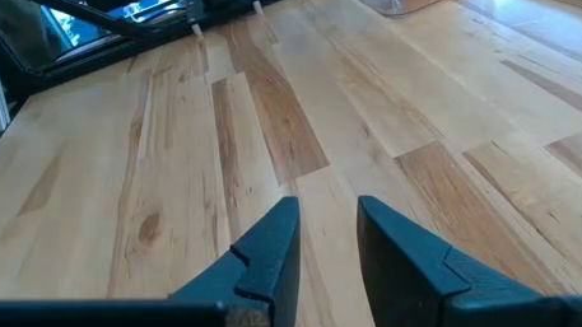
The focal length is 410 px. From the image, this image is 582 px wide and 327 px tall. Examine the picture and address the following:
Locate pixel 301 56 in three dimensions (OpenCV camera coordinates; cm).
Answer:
(1.3, -13.0, 49.3)

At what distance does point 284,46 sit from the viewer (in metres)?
0.531

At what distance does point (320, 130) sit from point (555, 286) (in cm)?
21.3

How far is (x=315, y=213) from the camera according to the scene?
29.3 centimetres

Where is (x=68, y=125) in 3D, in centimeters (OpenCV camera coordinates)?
(-29.5, -5.1, 54.3)

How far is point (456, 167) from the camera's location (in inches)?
11.22

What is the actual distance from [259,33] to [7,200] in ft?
1.236

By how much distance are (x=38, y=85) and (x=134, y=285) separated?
0.549m

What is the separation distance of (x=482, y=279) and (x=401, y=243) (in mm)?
16

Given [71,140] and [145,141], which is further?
[71,140]

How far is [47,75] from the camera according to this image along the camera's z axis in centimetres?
68.7

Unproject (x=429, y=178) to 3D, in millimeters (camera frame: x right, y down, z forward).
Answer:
(96, 10, 284)

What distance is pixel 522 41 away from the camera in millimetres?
377

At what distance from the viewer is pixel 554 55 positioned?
1.140ft

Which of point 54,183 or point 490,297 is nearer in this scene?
point 490,297

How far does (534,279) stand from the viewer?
212 mm

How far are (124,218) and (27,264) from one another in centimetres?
8.6

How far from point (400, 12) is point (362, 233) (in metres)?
0.469

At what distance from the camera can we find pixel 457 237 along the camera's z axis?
0.244m

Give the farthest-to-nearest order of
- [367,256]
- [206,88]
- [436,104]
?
1. [206,88]
2. [436,104]
3. [367,256]

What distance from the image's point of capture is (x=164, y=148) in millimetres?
424

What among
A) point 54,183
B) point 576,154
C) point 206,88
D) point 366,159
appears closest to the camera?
point 576,154

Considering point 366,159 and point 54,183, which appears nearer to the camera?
point 366,159
